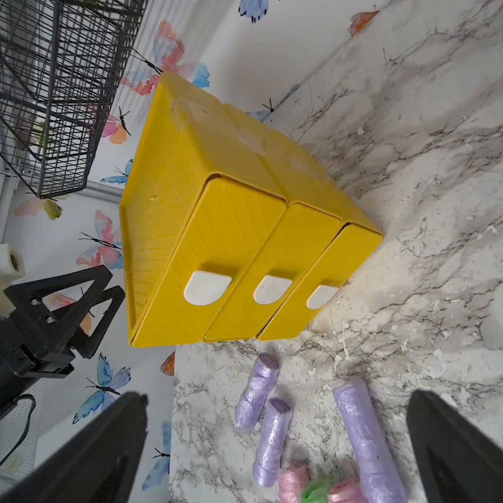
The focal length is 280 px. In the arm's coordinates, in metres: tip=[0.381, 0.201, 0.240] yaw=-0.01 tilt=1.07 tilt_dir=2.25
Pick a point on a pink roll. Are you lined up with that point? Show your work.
Pink roll: at (294, 477)
Spot straight below the gripper: (481, 367)
Error right in the picture ≈ -0.210 m
Error up in the picture ≈ -0.133 m
Picture right, in the arm's axes = (cos(yaw), sin(yaw)) = (cos(-0.01), sin(-0.01)) = (1.000, -0.010)
Picture up, in the arm's axes = (-sin(yaw), cos(yaw)) = (0.010, 1.000)
Move = error right × picture right + error up × picture up = -0.210 × (1.000, -0.010) + (-0.133) × (0.010, 1.000) = (-0.211, -0.131) m
New position = tip + move = (0.381, 0.201) + (-0.211, -0.131) = (0.170, 0.070) m
Distance to move = √((-0.211)² + (-0.131)²) = 0.248 m
Lined up (within 0.02 m)? 0.248 ≥ 0.02, so no
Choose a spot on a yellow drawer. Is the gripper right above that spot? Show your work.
Yellow drawer: at (356, 242)
Spot straight below the gripper: (481, 367)
Error right in the picture ≈ -0.082 m
Error up in the picture ≈ 0.115 m
Picture right, in the arm's axes = (cos(yaw), sin(yaw)) = (cos(-0.01), sin(-0.01)) = (1.000, -0.010)
Picture up, in the arm's axes = (-sin(yaw), cos(yaw)) = (0.010, 1.000)
Move = error right × picture right + error up × picture up = -0.082 × (1.000, -0.010) + 0.115 × (0.010, 1.000) = (-0.081, 0.116) m
New position = tip + move = (0.381, 0.201) + (-0.081, 0.116) = (0.300, 0.317) m
Distance to move = √((-0.081)² + 0.116²) = 0.141 m
Lined up (within 0.02 m)? 0.141 ≥ 0.02, so no
